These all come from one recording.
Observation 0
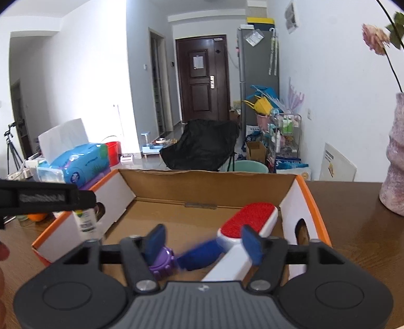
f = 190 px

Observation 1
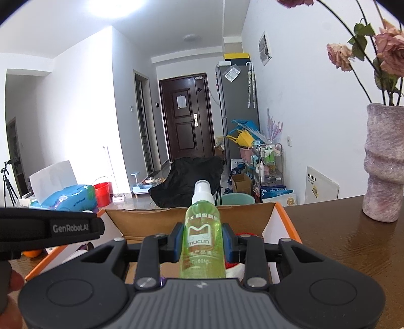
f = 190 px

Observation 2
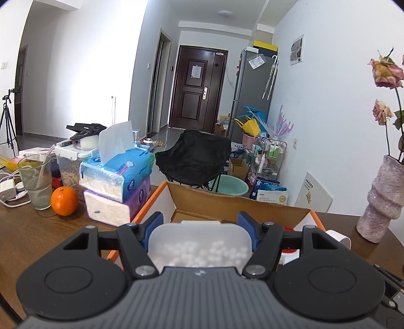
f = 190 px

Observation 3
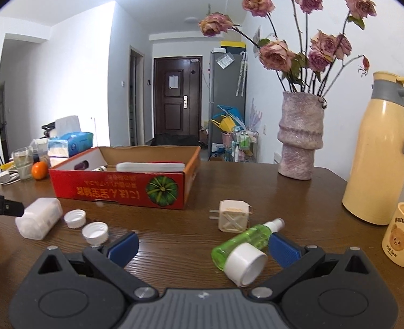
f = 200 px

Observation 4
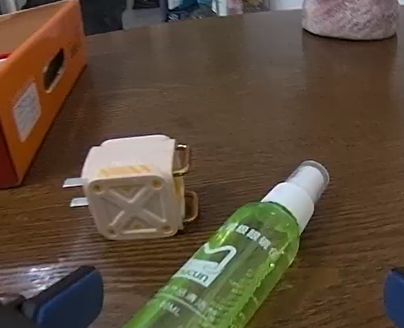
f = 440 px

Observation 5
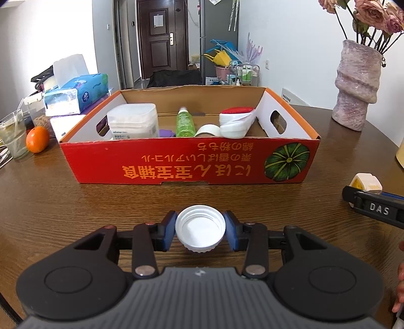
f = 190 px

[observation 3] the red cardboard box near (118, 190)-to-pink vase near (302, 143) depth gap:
0.12 m
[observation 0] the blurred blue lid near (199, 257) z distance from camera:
0.20 m
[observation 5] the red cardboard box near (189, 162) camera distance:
0.21 m
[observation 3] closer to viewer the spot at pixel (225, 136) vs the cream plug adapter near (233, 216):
the cream plug adapter near (233, 216)
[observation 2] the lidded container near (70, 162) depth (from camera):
0.33 m
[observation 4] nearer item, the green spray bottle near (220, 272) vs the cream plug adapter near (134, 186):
the green spray bottle
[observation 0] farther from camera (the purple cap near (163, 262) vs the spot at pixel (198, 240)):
the spot at pixel (198, 240)
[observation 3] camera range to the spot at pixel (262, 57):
0.37 m
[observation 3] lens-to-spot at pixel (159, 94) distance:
4.55 m
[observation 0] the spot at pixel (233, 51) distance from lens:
3.77 m
